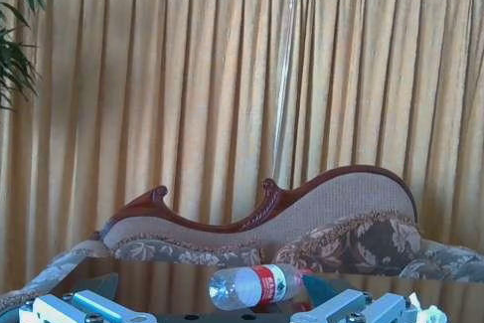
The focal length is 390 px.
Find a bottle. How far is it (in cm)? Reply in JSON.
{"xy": [254, 286], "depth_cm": 60.4}
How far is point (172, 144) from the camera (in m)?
2.517
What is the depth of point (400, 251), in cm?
174.4
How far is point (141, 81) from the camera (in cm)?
249.5
